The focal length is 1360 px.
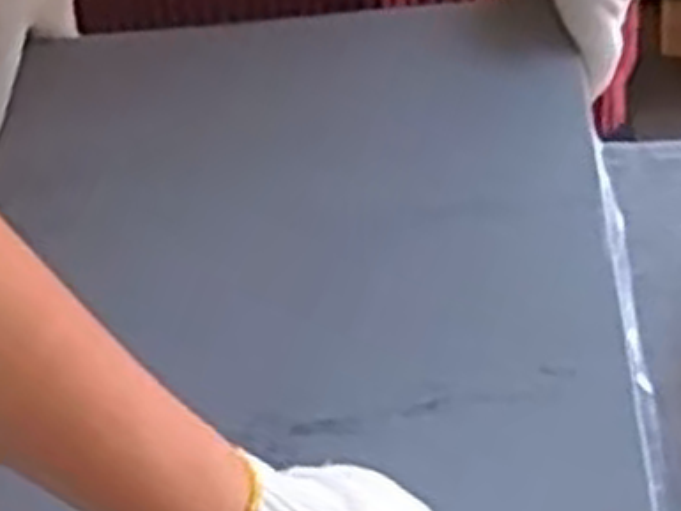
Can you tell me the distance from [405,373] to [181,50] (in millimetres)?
228

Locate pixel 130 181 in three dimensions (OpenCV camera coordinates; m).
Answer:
(-0.104, -0.037, 0.693)

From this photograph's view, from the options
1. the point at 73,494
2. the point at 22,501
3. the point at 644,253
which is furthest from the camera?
the point at 644,253

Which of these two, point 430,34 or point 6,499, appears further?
point 430,34

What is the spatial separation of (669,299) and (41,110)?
333mm

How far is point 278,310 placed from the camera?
650 mm

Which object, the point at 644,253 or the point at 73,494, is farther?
the point at 644,253

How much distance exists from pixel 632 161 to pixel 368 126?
0.138 meters

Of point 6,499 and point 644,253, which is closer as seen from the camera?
point 6,499

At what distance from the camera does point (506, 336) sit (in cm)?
63.0

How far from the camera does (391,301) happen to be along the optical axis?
648 millimetres

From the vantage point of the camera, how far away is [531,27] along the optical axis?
0.722 m

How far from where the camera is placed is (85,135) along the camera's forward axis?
70.4 centimetres

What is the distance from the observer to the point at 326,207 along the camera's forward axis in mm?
680

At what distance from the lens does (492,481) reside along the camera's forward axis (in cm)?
59.0

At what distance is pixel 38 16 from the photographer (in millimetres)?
721

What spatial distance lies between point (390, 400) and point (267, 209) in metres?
0.124

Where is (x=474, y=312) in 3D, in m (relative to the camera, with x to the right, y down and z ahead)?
(0.063, 0.026, 0.638)

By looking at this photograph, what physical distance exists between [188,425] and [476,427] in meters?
0.198

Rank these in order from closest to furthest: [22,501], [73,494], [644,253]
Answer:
[73,494] → [22,501] → [644,253]

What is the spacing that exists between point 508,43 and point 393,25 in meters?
0.064

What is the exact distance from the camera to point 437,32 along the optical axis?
73.1 cm

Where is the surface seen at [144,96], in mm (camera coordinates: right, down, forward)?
(-100, -81, 718)
